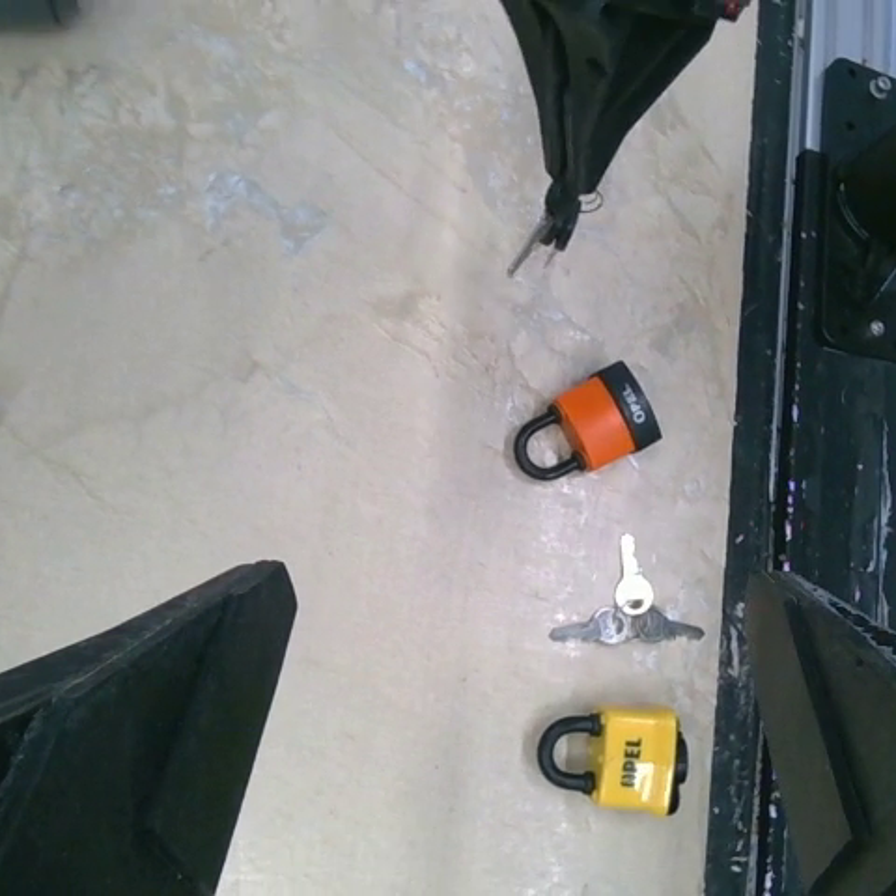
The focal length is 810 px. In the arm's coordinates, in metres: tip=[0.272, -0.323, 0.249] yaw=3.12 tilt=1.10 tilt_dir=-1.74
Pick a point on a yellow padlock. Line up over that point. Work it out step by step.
Yellow padlock: pixel (635, 775)
Where the gripper would land: (382, 620)
Offset right in the picture ~ 0.116 m
Offset up in the picture ~ -0.068 m
Picture right, in the arm's axes = (cos(yaw), sin(yaw)) = (cos(3.12), sin(3.12)) = (-1.000, 0.022)
Picture up, in the arm's axes = (-sin(yaw), cos(yaw)) = (-0.022, -1.000)
Move = offset right * picture right + offset up * picture up = 0.116 * (-1.000, 0.022) + (-0.068) * (-0.022, -1.000) = (-0.115, 0.071) m
Target = tip + move = (0.272, -0.323) + (-0.115, 0.071) = (0.157, -0.252) m
Length of the move = sqrt((-0.115)**2 + 0.071**2) = 0.135 m
Lined up before moving (within 0.02 m)? 0.135 >= 0.02, so no
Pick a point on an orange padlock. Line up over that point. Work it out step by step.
Orange padlock: pixel (602, 415)
Where the gripper would land: (382, 620)
Offset right in the picture ~ 0.100 m
Offset up in the picture ~ 0.102 m
Picture right, in the arm's axes = (cos(yaw), sin(yaw)) = (cos(3.12), sin(3.12)) = (-1.000, 0.022)
Picture up, in the arm's axes = (-sin(yaw), cos(yaw)) = (-0.022, -1.000)
Move = offset right * picture right + offset up * picture up = 0.100 * (-1.000, 0.022) + 0.102 * (-0.022, -1.000) = (-0.102, -0.100) m
Target = tip + move = (0.272, -0.323) + (-0.102, -0.100) = (0.170, -0.423) m
Length of the move = sqrt((-0.102)**2 + (-0.100)**2) = 0.143 m
Lined up before moving (within 0.02 m)? 0.143 >= 0.02, so no
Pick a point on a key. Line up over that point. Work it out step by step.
Key: pixel (635, 592)
Where the gripper would land: (382, 620)
Offset right in the picture ~ 0.127 m
Offset up in the picture ~ 0.017 m
Picture right, in the arm's axes = (cos(yaw), sin(yaw)) = (cos(3.12), sin(3.12)) = (-1.000, 0.022)
Picture up, in the arm's axes = (-sin(yaw), cos(yaw)) = (-0.022, -1.000)
Move = offset right * picture right + offset up * picture up = 0.127 * (-1.000, 0.022) + 0.017 * (-0.022, -1.000) = (-0.127, -0.014) m
Target = tip + move = (0.272, -0.323) + (-0.127, -0.014) = (0.145, -0.337) m
Length of the move = sqrt((-0.127)**2 + (-0.014)**2) = 0.128 m
Lined up before moving (within 0.02 m)? 0.128 >= 0.02, so no
